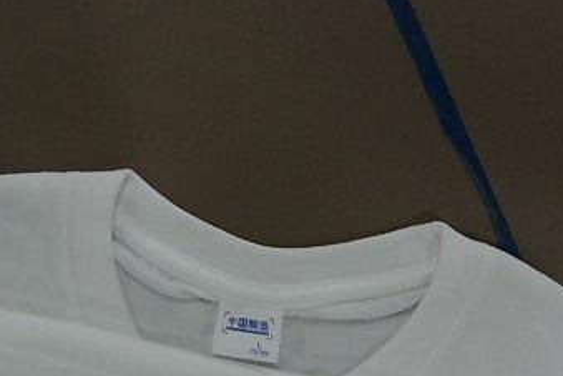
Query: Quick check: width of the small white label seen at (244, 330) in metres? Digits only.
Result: 0.031
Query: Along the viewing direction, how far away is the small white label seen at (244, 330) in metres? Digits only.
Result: 0.353
